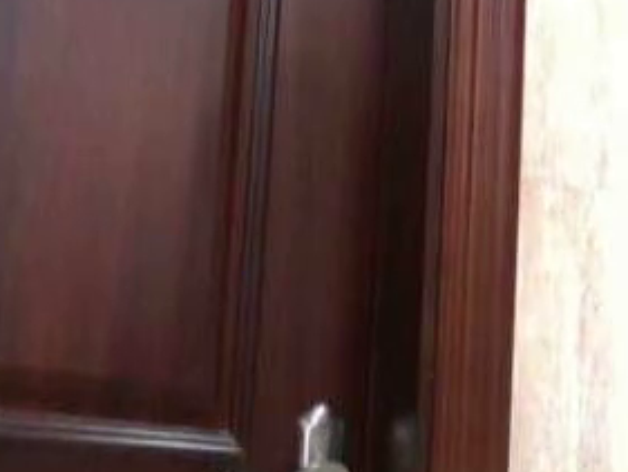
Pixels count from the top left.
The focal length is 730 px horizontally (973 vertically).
Distance of point (101, 265) from the lens?
24.4 in
How far away does point (434, 461) sit from the point where this was shot?
23.3 in
What's the z-distance of point (465, 464) from the camera?
23.3 in
What's the distance between point (465, 464) and point (50, 124)?
16.1 in
Measure point (101, 265) to point (54, 213), straight line.
2.0 in
How far is point (177, 34) from where the picture was taken?
26.2 in
